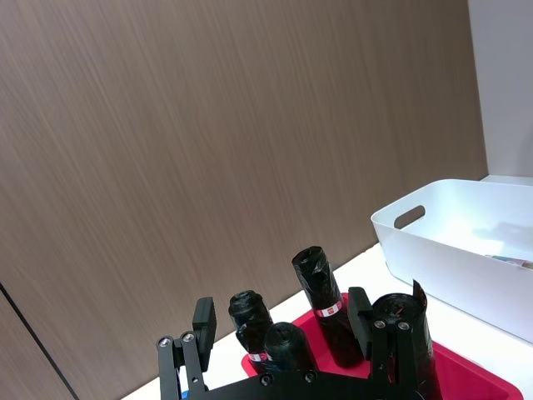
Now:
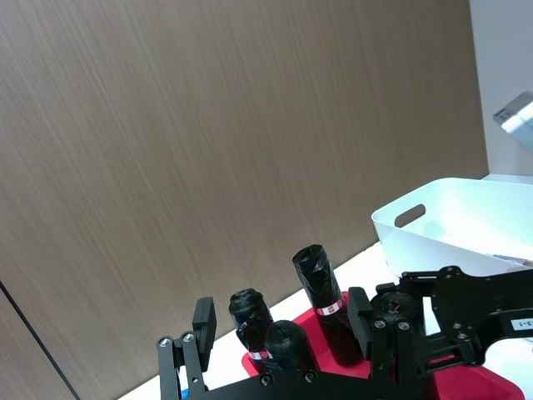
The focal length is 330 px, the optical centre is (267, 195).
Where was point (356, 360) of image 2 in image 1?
[355, 360]
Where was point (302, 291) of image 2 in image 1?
[302, 292]
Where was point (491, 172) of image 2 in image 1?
[491, 173]
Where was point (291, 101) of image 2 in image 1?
[290, 102]
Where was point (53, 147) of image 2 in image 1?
[53, 149]
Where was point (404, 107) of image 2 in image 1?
[403, 109]
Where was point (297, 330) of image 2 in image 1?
[296, 332]
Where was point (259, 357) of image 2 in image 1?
[259, 358]
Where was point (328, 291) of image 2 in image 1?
[327, 292]
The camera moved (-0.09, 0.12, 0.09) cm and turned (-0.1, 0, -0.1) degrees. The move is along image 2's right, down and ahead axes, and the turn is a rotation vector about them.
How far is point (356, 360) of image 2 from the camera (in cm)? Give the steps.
In image 1: (355, 360)
Lens distortion: small
With the camera's turn undone = (355, 360) rotated by (0.1, 0, 0.1) degrees = (355, 359)
Parallax in x = 355 - 356 = -1 px, too small to triangulate
Depth ≈ 41.8 cm
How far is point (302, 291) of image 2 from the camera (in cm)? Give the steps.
In image 1: (302, 292)
Lens distortion: small
With the camera's turn undone = (302, 292) rotated by (0.1, 0, 0.1) degrees = (302, 291)
Parallax in x = 302 - 302 = 0 px, too small to triangulate
Depth ≈ 63.0 cm
